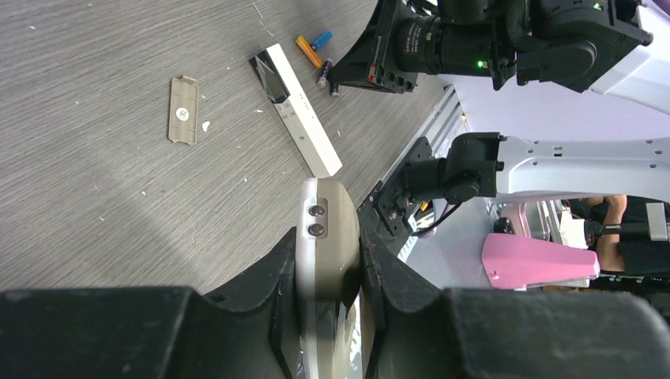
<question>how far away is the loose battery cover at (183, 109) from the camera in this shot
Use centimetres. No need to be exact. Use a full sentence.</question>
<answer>The depth of the loose battery cover at (183, 109) is 30 cm.</answer>
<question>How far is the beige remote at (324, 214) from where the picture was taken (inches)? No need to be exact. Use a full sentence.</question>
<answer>The beige remote at (324, 214) has a depth from the camera of 5 in.</answer>
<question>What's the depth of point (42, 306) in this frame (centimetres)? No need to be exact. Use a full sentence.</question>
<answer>The range from the camera to point (42, 306) is 3 cm.</answer>
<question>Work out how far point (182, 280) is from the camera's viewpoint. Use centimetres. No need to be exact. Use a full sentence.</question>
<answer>Point (182, 280) lies at roughly 29 cm from the camera.</answer>
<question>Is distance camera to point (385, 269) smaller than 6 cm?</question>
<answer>nope</answer>
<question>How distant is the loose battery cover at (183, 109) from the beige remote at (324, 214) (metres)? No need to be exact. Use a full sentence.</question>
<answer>A string stretched from the beige remote at (324, 214) to the loose battery cover at (183, 109) would measure 0.24 m.</answer>
